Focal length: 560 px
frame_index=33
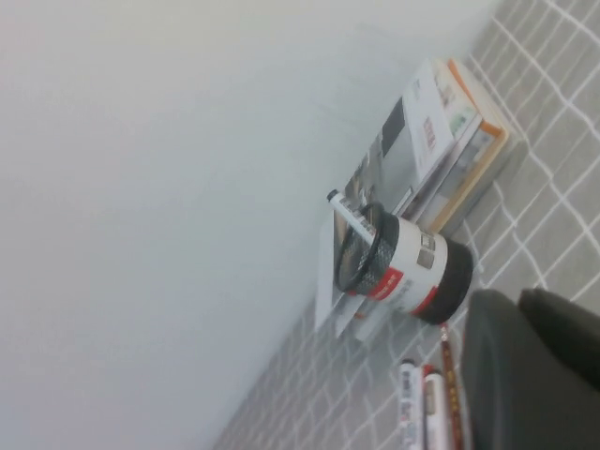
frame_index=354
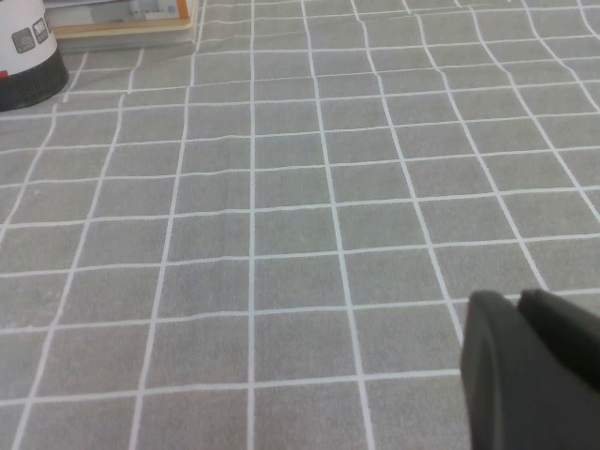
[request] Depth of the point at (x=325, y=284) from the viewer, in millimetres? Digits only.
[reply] 289
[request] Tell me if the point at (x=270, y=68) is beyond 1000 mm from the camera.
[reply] No
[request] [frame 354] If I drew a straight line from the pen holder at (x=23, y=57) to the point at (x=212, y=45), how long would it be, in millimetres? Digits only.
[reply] 153
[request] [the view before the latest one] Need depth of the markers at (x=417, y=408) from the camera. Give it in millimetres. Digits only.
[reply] 488
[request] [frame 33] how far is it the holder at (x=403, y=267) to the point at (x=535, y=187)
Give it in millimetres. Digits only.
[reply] 127
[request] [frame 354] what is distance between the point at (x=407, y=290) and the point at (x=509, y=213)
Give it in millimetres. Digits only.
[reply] 85
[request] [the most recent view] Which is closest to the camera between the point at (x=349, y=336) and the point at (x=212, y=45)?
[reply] point at (x=349, y=336)
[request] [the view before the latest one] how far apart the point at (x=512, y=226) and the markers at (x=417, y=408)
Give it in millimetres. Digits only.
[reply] 175
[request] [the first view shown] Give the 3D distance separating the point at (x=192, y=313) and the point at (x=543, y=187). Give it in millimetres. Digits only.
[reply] 684
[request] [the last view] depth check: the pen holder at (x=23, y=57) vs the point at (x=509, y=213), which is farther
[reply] pen holder at (x=23, y=57)
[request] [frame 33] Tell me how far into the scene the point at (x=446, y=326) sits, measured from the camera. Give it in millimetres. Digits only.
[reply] 519
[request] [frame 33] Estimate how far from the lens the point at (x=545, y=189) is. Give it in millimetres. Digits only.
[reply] 460
